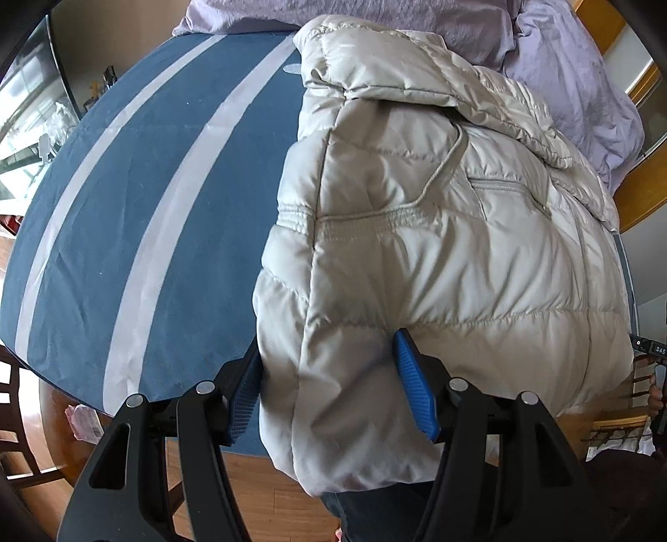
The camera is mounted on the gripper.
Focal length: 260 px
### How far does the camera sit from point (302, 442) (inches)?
about 3.4 inches

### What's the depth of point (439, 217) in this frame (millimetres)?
about 134 millimetres

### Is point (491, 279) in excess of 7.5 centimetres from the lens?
yep

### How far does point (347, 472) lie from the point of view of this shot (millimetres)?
about 84 millimetres

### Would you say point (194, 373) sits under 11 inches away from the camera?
yep

